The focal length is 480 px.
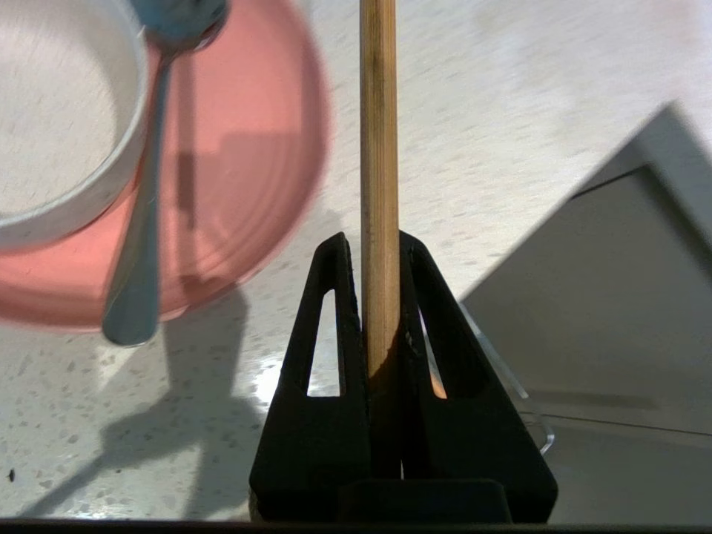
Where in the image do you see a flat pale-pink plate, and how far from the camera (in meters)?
(249, 170), 0.232 meters

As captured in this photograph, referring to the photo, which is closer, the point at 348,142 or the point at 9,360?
the point at 9,360

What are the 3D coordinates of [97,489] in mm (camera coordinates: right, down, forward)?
(-105, 90, 185)

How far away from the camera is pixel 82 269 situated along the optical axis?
19.7 cm

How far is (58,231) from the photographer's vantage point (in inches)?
7.43

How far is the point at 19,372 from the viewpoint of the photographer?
183 millimetres

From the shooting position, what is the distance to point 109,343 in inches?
7.79

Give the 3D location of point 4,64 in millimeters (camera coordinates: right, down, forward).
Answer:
(-154, -88, 199)

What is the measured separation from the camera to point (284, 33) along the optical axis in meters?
0.24

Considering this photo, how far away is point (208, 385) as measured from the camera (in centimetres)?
20.9

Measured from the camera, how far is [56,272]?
192 mm

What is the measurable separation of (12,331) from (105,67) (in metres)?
0.12

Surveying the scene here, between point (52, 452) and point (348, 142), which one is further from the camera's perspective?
point (348, 142)

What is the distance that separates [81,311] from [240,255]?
71mm

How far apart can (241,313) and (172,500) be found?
0.09 meters

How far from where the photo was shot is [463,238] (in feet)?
0.90

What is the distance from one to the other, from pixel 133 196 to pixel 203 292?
0.05m
